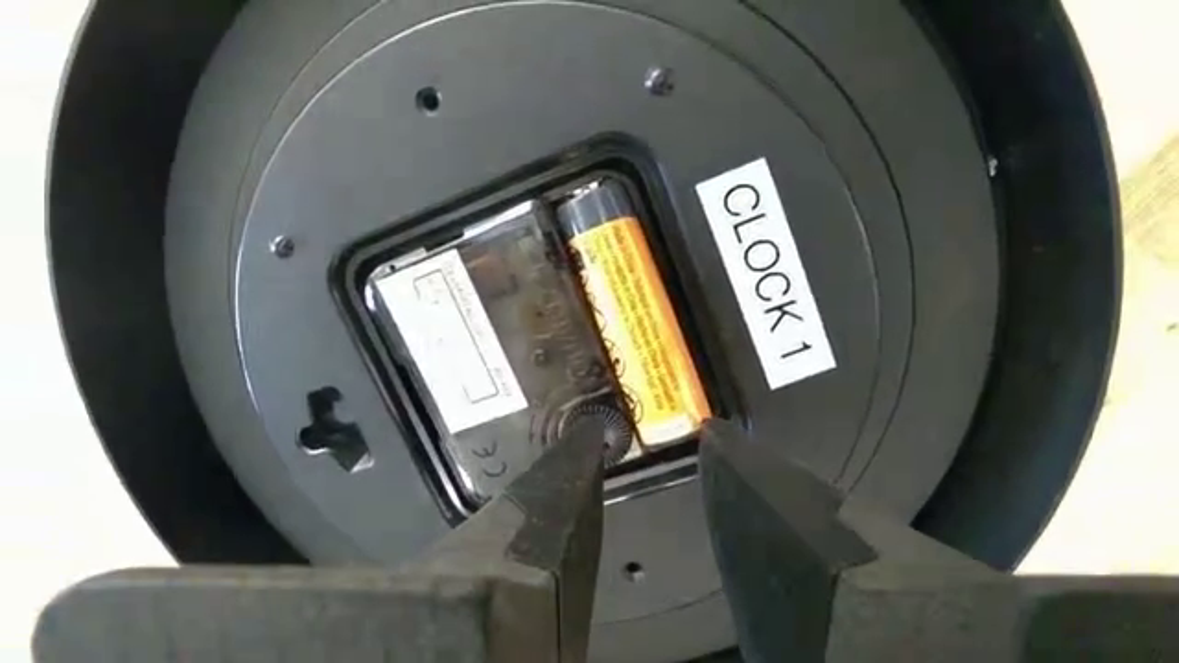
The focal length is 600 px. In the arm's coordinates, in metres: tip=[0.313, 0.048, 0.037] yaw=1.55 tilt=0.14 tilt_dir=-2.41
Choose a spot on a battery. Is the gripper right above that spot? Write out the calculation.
Battery: pixel (632, 332)
Going straight down, the gripper lands at: (648, 440)
Gap right in the image ≈ -0.002 m
Gap up in the image ≈ 0.021 m
Image right, in the arm's axes = (cos(yaw), sin(yaw)) = (cos(1.55), sin(1.55)) = (0.021, 1.000)
Image up, in the arm's axes = (-sin(yaw), cos(yaw)) = (-1.000, 0.021)
Move = gap right × image right + gap up × image up = -0.002 × (0.021, 1.000) + 0.021 × (-1.000, 0.021) = (-0.021, -0.002) m
New position = tip + move = (0.313, 0.048) + (-0.021, -0.002) = (0.292, 0.046) m
Distance to move = √((-0.021)² + (-0.002)²) = 0.021 m
Lined up (within 0.02 m)? 0.021 ≥ 0.02, so no
